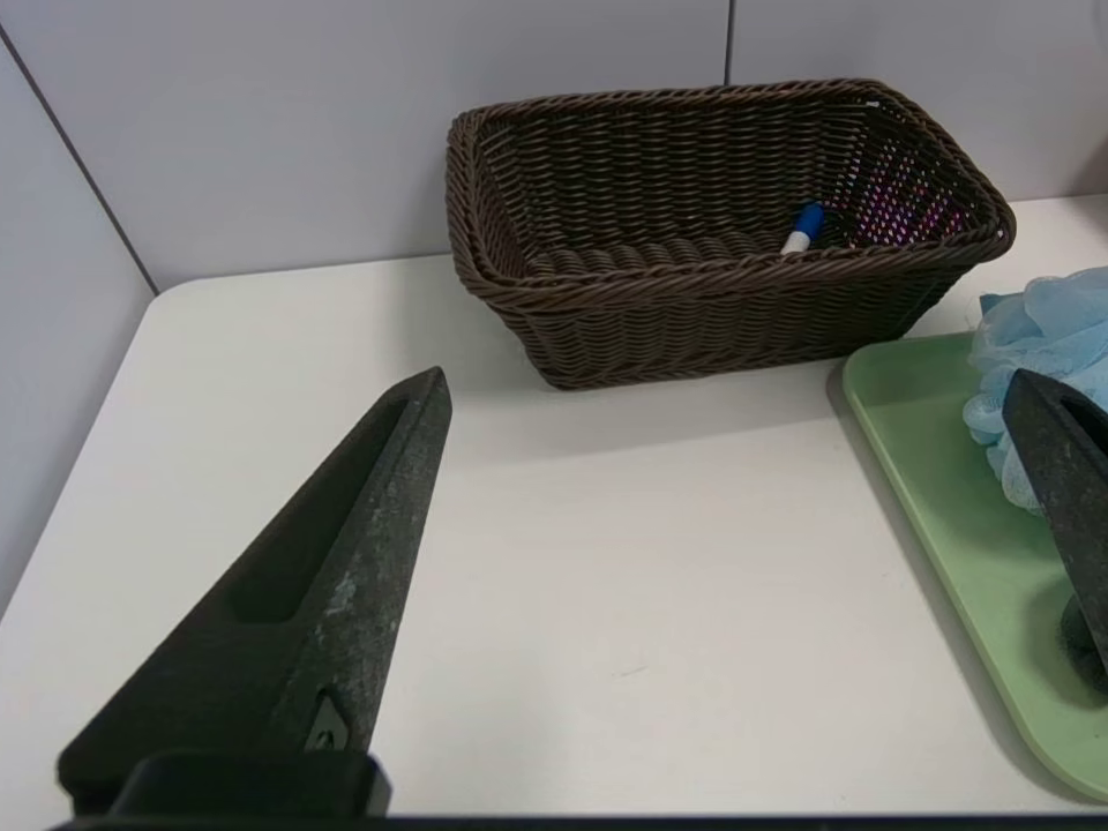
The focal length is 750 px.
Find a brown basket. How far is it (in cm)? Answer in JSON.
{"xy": [628, 194], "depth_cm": 51.5}
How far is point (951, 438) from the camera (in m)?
0.41
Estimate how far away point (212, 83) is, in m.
0.43
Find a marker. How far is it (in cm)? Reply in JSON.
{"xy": [808, 223], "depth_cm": 52.4}
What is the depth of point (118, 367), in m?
0.47
